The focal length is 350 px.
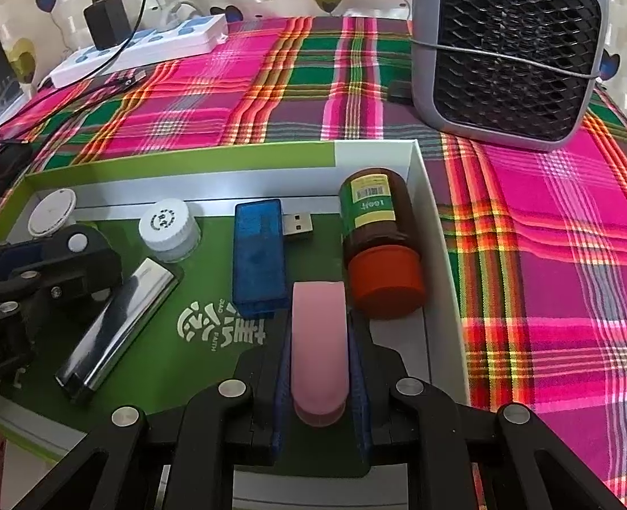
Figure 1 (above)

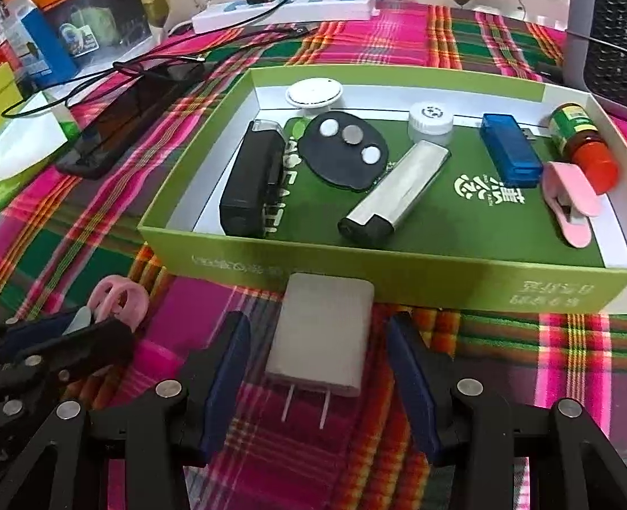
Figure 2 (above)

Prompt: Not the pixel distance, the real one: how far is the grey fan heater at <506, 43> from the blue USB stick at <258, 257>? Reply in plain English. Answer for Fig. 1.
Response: From the grey fan heater at <506, 43> to the blue USB stick at <258, 257> it is 0.165 m.

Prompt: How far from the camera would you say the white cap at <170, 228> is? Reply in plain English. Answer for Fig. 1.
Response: The white cap at <170, 228> sits 0.150 m from the camera.

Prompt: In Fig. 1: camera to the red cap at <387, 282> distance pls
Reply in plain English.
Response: The camera is separated from the red cap at <387, 282> by 0.116 m.

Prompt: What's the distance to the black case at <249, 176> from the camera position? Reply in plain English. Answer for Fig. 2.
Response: The estimated depth of the black case at <249, 176> from the camera is 0.154 m.

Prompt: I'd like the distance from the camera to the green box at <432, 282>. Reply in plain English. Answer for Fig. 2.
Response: The distance between the lens and the green box at <432, 282> is 0.120 m.

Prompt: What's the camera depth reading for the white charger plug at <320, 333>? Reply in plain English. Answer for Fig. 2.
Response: In camera coordinates, the white charger plug at <320, 333> has a depth of 0.118 m.

